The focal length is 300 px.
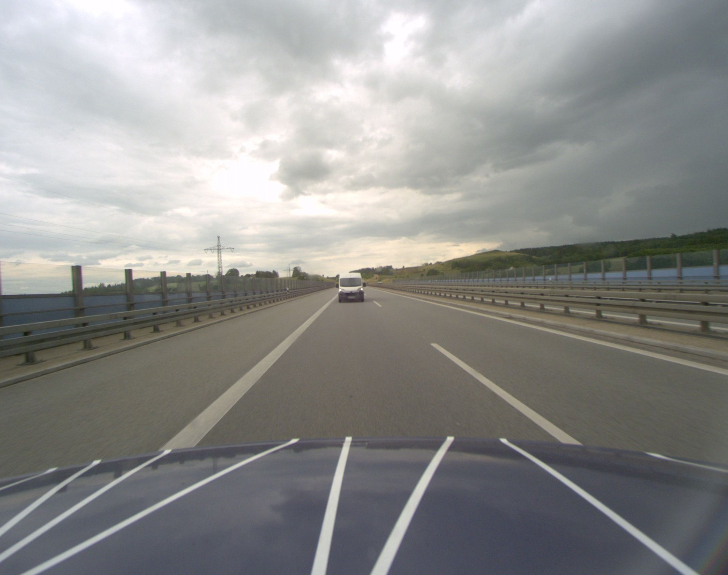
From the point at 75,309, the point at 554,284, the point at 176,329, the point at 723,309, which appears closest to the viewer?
the point at 723,309

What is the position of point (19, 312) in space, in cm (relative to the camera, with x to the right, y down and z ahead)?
(-818, 58, 669)

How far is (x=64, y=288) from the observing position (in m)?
7.82

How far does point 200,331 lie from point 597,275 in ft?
106

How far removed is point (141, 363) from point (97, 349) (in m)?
2.54

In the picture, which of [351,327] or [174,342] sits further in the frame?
[351,327]

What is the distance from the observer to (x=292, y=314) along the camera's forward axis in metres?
16.5

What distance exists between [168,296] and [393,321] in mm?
9627

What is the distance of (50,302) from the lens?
292 inches

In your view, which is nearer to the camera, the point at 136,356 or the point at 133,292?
the point at 136,356

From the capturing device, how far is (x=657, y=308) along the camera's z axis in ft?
24.1

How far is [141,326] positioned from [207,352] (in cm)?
309

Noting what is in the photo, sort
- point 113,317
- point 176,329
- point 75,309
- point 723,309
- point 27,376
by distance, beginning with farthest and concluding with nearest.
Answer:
point 176,329 > point 113,317 > point 75,309 > point 723,309 > point 27,376

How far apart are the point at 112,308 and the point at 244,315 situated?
6.74m

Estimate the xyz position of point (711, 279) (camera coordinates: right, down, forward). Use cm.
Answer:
(2003, -45, 1854)

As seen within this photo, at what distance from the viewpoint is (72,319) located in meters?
8.00

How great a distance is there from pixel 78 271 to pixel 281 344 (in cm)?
616

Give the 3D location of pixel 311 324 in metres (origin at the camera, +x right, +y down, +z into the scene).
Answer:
(-2.21, 1.52, 12.27)

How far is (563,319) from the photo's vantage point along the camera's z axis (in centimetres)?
1021

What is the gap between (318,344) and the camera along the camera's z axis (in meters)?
8.31

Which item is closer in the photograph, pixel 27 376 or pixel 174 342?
pixel 27 376

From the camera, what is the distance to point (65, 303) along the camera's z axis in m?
7.84

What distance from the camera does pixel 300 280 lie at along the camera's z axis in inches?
1809
